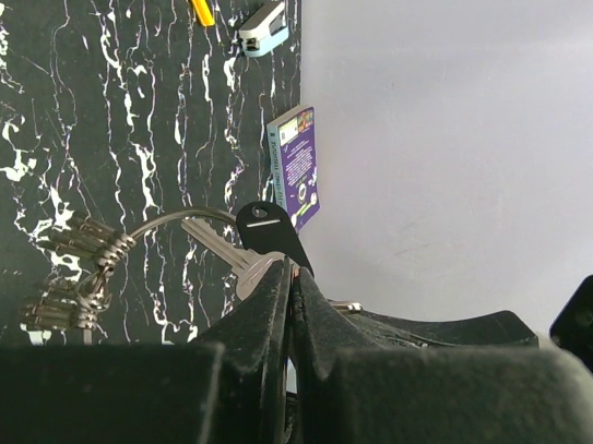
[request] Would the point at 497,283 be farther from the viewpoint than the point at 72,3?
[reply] Yep
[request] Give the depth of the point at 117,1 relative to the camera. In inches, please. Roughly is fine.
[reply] 14
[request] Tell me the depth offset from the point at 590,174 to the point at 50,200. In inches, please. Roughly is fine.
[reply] -12
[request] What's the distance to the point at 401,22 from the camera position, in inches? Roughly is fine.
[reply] 28
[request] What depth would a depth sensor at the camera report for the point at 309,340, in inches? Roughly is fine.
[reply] 3
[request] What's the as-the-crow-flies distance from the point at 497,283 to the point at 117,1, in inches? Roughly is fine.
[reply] 27
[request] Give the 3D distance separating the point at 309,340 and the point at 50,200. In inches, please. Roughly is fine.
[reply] 12
